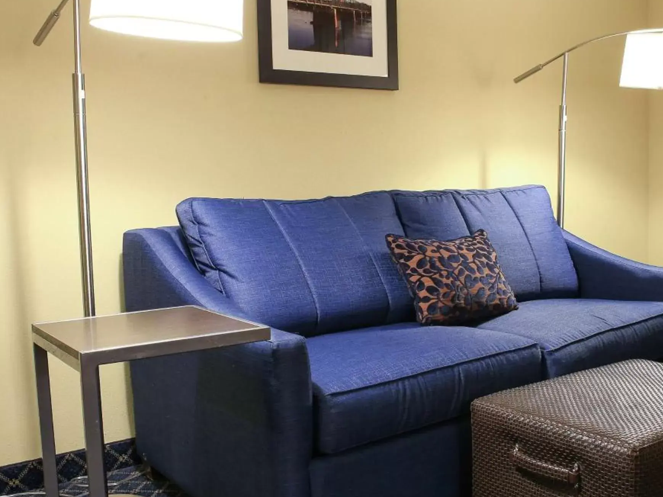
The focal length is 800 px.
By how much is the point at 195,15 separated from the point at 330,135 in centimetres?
129

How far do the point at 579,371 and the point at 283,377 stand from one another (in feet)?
3.04

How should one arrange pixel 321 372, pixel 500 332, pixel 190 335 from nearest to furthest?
pixel 190 335 < pixel 321 372 < pixel 500 332

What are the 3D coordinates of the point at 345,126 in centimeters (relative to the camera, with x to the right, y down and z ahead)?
(6, -46, 301)

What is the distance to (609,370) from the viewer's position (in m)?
2.07

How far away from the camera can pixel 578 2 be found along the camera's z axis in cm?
373

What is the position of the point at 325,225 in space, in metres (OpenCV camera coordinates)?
(-0.02, -0.07, 2.54)

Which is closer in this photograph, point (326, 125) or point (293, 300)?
point (293, 300)

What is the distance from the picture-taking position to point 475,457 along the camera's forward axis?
1.88 metres

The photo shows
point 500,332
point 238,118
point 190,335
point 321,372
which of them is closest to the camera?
point 190,335

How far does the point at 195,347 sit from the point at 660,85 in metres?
2.15

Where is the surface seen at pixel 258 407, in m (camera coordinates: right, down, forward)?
(-0.16, 0.34, 1.73)

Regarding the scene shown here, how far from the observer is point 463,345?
81.8 inches

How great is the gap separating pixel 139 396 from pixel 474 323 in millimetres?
1049

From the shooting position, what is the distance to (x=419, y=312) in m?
2.41

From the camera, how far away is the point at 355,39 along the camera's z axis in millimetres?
3000

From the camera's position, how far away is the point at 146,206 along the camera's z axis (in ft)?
8.51

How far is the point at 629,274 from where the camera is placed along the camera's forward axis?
2.86m

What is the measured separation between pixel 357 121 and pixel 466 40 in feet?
2.19

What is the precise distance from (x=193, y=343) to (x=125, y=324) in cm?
26

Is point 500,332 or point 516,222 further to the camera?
point 516,222

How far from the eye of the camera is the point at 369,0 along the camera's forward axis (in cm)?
303

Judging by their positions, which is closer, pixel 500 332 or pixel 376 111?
pixel 500 332
